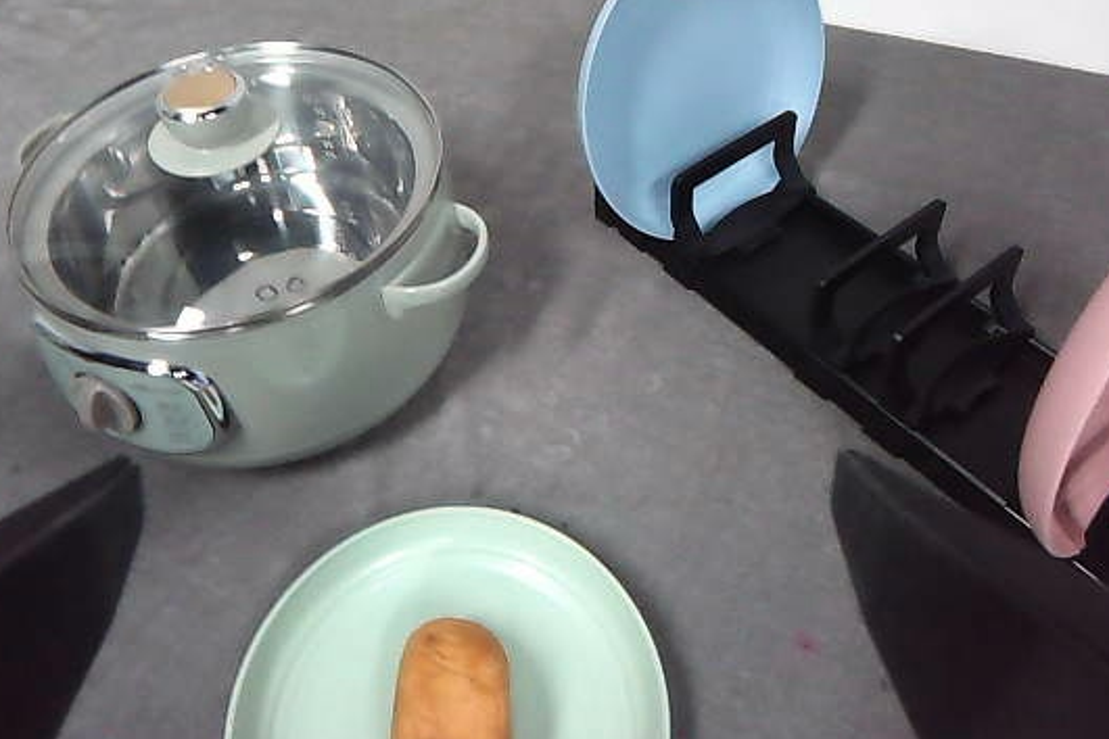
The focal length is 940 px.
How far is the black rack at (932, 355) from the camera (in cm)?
54.8
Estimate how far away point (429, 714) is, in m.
0.401
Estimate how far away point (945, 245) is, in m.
0.634
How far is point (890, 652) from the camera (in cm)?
9.8
